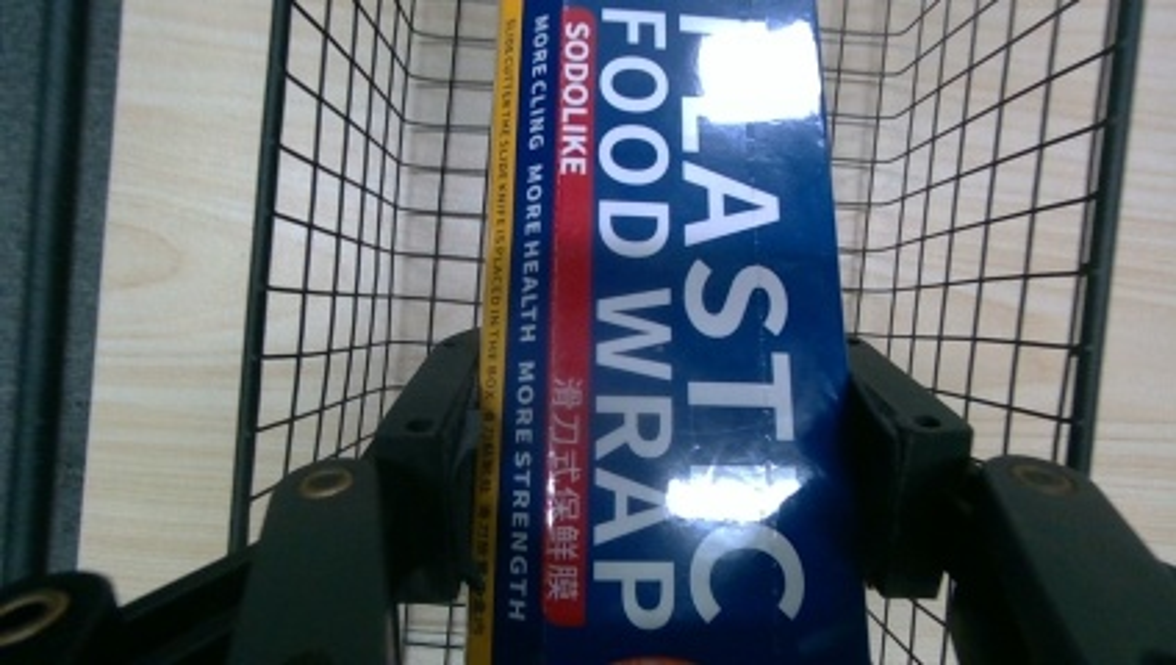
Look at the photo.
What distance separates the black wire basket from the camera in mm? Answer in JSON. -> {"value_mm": 183}
